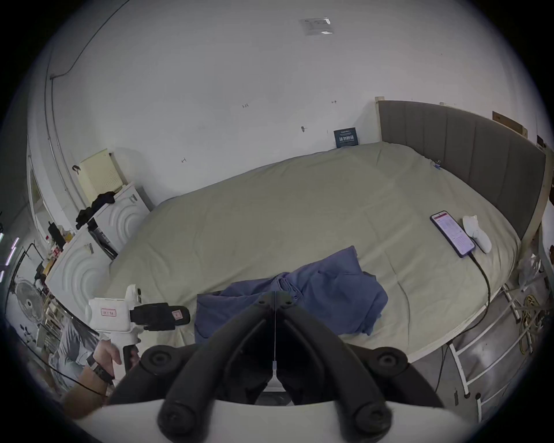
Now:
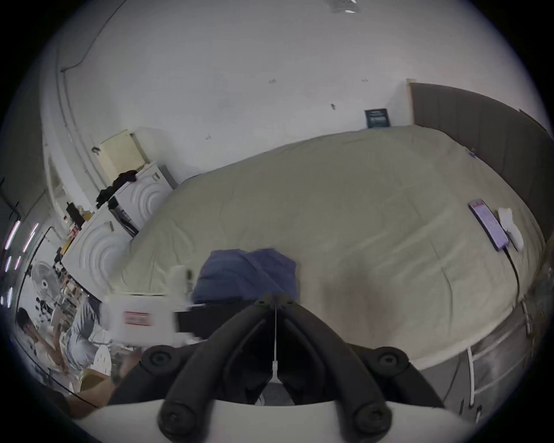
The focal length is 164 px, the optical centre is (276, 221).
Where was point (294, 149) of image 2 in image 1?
[264, 172]
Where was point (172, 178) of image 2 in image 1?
[149, 200]
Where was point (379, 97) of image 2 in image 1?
[348, 117]
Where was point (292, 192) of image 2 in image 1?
[259, 217]
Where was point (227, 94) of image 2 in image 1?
[202, 118]
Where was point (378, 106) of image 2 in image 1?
[347, 126]
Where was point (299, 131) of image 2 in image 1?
[270, 154]
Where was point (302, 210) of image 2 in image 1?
[268, 235]
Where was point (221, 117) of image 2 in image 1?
[196, 141]
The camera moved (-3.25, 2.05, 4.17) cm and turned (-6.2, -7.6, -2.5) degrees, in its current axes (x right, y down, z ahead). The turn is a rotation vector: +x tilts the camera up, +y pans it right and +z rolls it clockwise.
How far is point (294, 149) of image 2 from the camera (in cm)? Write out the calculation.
Match in image 1: (264, 172)
Lens distortion: too large to triangulate
Depth by eye ≈ 92.3 cm
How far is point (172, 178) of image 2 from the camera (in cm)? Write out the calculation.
Match in image 1: (149, 200)
Lens distortion: too large to triangulate
Depth by eye ≈ 148.6 cm
